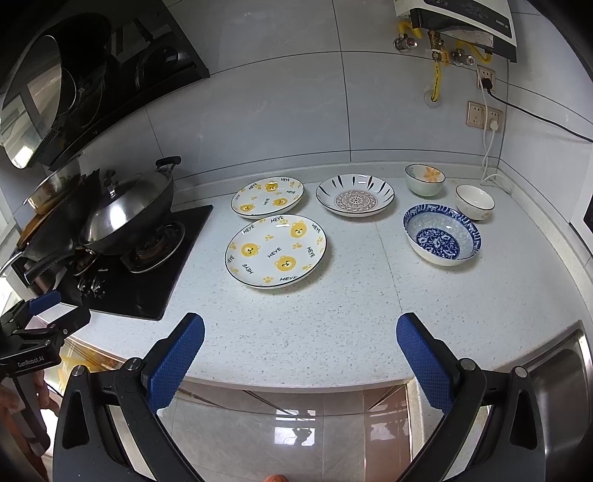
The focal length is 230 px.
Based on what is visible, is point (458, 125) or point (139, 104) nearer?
point (139, 104)

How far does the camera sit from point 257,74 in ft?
1.469

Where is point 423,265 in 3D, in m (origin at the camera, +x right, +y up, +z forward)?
(0.234, -0.028, 0.377)

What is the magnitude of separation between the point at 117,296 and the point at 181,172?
43.5 centimetres

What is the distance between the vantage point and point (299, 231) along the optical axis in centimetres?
48.0

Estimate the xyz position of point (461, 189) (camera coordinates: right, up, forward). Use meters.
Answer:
(0.422, 0.157, 0.461)

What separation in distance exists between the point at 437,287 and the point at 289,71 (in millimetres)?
588

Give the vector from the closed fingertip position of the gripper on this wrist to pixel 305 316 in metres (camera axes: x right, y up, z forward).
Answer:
(0.011, -0.066, 0.217)

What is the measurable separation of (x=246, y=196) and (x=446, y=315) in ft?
1.864

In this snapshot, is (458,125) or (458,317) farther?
(458,125)

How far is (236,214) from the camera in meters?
0.591

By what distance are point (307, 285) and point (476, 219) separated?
17.20 inches

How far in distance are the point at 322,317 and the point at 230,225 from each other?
347 mm

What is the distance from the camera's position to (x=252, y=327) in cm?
34.3

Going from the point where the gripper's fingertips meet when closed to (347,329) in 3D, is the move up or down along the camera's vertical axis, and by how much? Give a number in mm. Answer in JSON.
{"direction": "down", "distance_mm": 80}

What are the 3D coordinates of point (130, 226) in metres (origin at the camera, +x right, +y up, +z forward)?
(-0.346, 0.050, 0.377)

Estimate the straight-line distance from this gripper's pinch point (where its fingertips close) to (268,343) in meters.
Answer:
0.220

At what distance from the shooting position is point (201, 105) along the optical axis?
1.642 feet

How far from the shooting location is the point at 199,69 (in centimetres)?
38.2

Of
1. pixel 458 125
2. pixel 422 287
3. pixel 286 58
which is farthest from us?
pixel 458 125

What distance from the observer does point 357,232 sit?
0.469 metres

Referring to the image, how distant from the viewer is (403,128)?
1.741 ft

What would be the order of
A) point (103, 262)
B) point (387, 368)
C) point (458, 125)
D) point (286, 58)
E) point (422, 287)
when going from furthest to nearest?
point (103, 262) → point (458, 125) → point (286, 58) → point (422, 287) → point (387, 368)

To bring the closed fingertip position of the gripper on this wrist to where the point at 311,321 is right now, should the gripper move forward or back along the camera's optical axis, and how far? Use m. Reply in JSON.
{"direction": "forward", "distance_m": 0.207}

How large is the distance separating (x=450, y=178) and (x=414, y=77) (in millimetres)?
346

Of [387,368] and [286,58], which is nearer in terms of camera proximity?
[387,368]

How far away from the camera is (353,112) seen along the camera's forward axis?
1.697 feet
